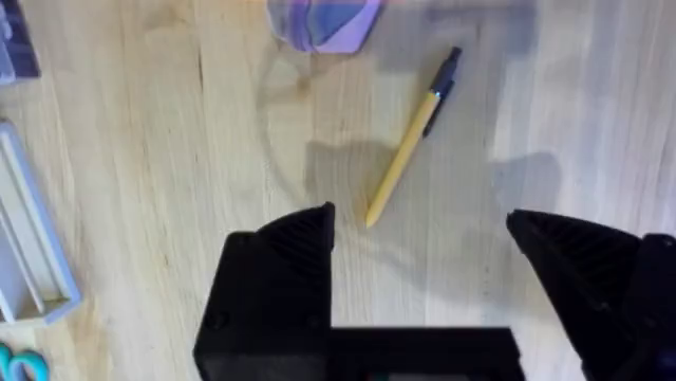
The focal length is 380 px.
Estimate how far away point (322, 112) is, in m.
0.300
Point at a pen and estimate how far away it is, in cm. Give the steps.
Position in the image: (442, 85)
Edges: (369, 227), (460, 50)
Size in pixels = √((460 - 369)² + (227 - 50)²) = 199 px
True size ≈ 14.7 cm
Distance = focal length × true size / size in pixels = 380 × 14.7 / 199 = 28.1 cm
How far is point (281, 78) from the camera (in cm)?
29.9
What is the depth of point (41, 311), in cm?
36.3
